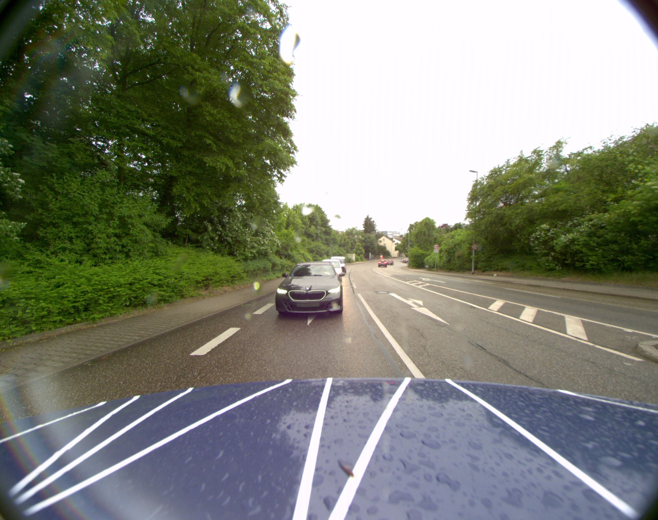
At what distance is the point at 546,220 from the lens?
612 inches

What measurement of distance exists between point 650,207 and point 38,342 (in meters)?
20.1

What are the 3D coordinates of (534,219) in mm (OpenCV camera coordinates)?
(14450, -3054, 16325)

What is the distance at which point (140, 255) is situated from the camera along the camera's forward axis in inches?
271

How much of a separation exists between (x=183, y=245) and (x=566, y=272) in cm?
2296

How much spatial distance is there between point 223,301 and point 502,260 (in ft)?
73.7

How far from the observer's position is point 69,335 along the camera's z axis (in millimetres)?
4848

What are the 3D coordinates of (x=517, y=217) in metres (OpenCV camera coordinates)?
(13.46, -3.26, 16.61)

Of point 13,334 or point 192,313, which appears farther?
point 192,313

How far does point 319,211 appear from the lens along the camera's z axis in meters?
63.5

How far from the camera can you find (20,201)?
559 cm

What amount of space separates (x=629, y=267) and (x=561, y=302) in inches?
262

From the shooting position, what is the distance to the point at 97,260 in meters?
5.97

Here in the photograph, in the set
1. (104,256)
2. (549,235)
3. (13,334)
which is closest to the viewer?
(13,334)

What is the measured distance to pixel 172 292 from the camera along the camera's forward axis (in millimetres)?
7338

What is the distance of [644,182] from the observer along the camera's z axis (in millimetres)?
10048

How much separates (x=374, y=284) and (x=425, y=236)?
3798cm

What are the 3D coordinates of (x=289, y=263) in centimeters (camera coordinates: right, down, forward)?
(-351, 6, 1978)

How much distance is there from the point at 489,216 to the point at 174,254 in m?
21.2

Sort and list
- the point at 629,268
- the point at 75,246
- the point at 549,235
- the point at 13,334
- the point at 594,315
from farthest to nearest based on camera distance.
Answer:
the point at 549,235, the point at 629,268, the point at 594,315, the point at 75,246, the point at 13,334

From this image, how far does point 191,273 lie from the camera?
8.45 meters

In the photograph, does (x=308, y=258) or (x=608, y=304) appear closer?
(x=608, y=304)
